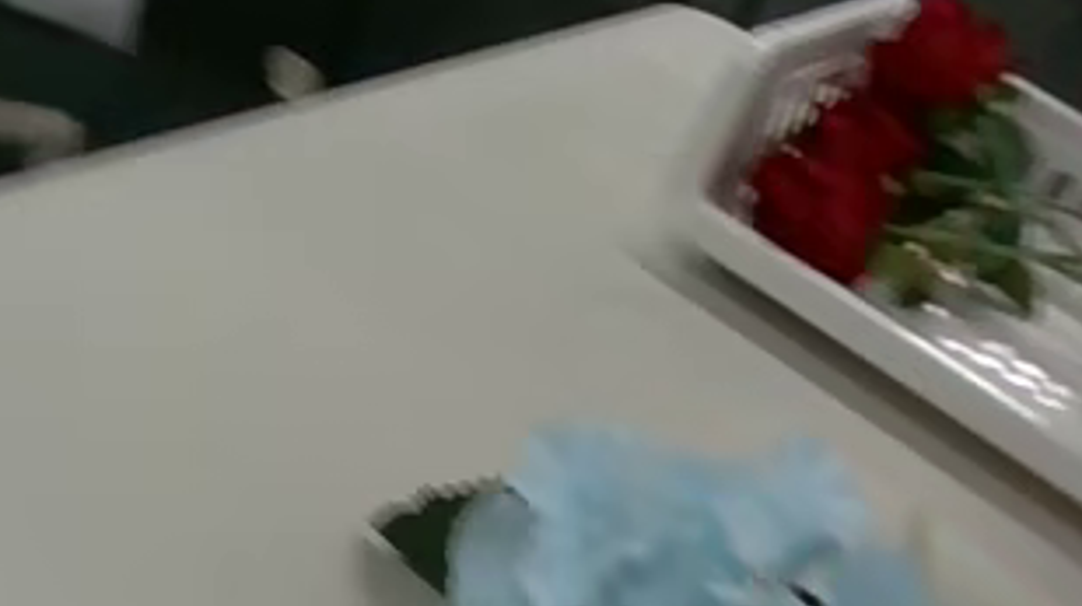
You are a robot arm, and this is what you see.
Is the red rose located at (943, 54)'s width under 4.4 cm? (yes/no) no
